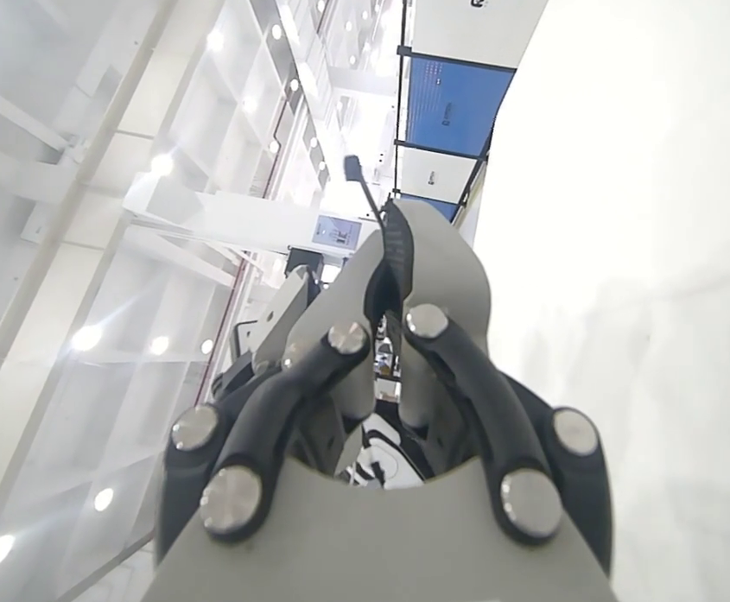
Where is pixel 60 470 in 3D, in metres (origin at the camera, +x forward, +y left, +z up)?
(4.102, 2.573, -1.366)

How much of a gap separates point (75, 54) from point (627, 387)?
4.40 metres

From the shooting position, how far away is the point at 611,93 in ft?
0.70

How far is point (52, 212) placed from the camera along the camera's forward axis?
3.25 meters

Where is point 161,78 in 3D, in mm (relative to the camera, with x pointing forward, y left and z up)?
(3376, 1800, 2005)

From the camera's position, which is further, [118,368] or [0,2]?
[118,368]

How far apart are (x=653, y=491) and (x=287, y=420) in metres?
0.16

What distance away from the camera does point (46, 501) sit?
4086 millimetres

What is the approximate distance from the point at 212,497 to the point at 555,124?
1.222 ft

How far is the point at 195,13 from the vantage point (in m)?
3.38

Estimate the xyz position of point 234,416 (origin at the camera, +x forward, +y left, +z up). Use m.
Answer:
(0.087, 0.025, -0.021)

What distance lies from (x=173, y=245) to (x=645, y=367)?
449.4 cm

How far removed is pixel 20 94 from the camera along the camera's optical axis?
117.43 inches

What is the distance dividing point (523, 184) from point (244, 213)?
140.85 inches

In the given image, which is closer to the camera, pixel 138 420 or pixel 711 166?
pixel 711 166

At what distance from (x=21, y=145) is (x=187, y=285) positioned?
1937 mm

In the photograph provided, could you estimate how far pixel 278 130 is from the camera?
16.814 ft

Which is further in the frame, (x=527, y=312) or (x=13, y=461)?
(x=13, y=461)

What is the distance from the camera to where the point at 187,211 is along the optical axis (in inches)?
142.19

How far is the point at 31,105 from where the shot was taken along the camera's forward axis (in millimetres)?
3069

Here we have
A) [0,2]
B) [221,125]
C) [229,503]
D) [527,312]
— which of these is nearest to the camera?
[229,503]

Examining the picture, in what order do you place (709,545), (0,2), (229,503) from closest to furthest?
(229,503)
(709,545)
(0,2)

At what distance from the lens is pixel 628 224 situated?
185mm
